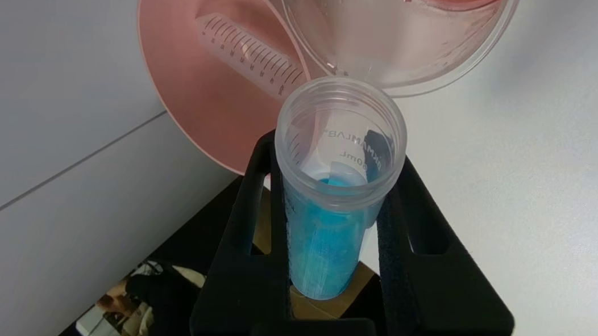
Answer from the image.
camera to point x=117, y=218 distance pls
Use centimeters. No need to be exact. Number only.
51
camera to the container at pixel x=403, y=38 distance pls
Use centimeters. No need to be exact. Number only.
23
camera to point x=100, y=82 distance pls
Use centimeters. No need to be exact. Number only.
33
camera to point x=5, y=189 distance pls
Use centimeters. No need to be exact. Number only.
32
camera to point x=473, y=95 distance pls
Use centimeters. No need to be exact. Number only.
23
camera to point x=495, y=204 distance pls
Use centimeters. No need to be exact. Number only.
26
